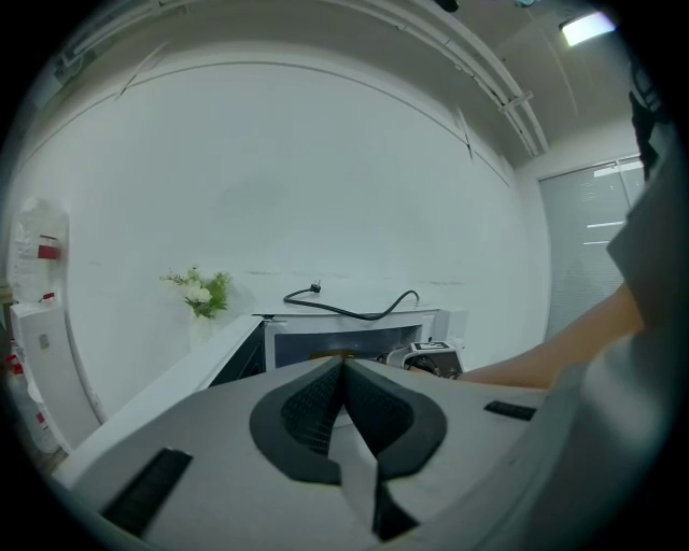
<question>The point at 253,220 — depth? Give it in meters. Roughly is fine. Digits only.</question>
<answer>0.50</answer>
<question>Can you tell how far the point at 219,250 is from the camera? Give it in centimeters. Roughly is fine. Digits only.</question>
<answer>46</answer>
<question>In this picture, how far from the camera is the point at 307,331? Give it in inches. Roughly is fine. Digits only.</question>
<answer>10</answer>
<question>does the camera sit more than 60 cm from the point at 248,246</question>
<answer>No.</answer>
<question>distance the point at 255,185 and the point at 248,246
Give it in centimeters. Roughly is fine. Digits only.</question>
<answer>23</answer>
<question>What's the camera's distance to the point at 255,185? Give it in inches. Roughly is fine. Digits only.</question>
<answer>20</answer>
